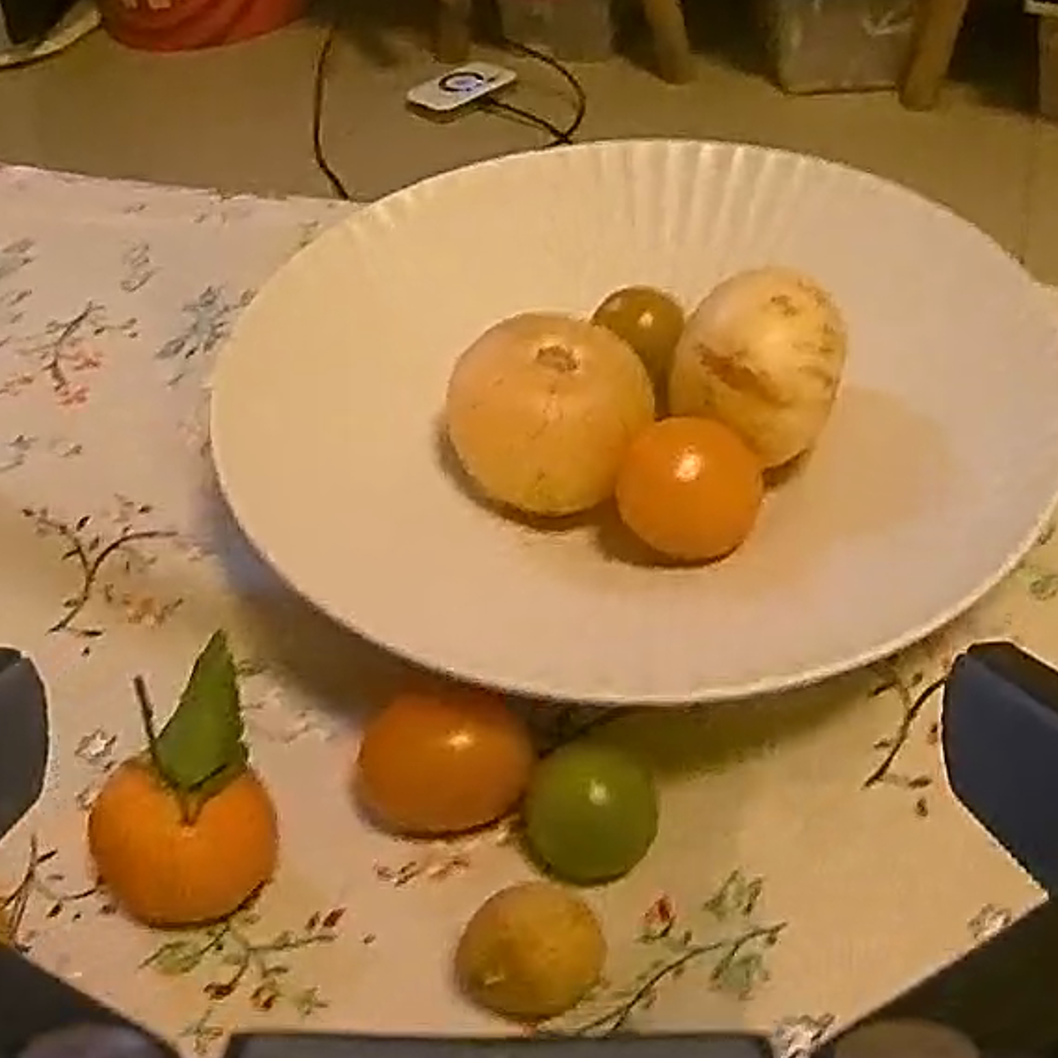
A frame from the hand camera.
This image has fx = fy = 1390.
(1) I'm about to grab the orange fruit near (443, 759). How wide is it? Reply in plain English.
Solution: The orange fruit near (443, 759): about 3.6 cm.
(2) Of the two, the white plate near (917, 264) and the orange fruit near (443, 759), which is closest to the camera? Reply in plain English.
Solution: the orange fruit
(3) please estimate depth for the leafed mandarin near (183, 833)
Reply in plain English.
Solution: 24.9 cm, roughly.
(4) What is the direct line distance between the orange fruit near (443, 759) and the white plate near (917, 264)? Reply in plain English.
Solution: Best guess: 19.1 cm.
